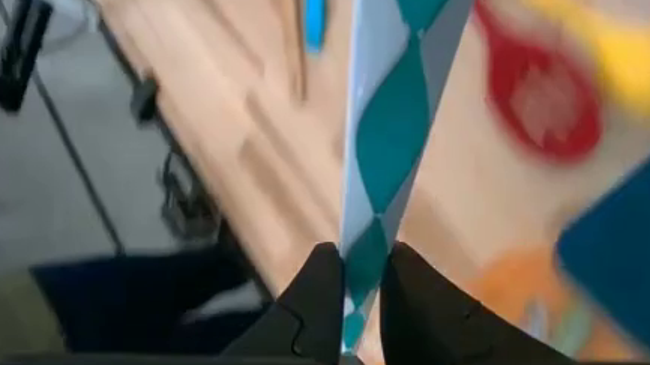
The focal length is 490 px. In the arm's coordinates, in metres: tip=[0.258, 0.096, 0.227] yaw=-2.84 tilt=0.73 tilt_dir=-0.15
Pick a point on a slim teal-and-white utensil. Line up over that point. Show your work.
Slim teal-and-white utensil: at (413, 42)
Spot straight below the gripper: (581, 189)
Gap right in the image ≈ 0.029 m, after correcting for the viewing angle (in raw pixels, the point is left of the landing spot)
Gap up in the image ≈ 0.039 m
Image right, in the arm's axes = (cos(yaw), sin(yaw)) = (cos(-2.84), sin(-2.84)) = (-0.955, -0.297)
Image up, in the arm's axes = (-sin(yaw), cos(yaw)) = (0.297, -0.955)
Move = gap right × image right + gap up × image up = 0.029 × (-0.955, -0.297) + 0.039 × (0.297, -0.955) = (-0.016, -0.046) m
Target = tip + move = (0.258, 0.096) + (-0.016, -0.046) = (0.242, 0.050) m
Length of the move = √((-0.016)² + (-0.046)²) = 0.049 m
Lined up before the move (within 0.02 m)? 0.049 ≥ 0.02, so no
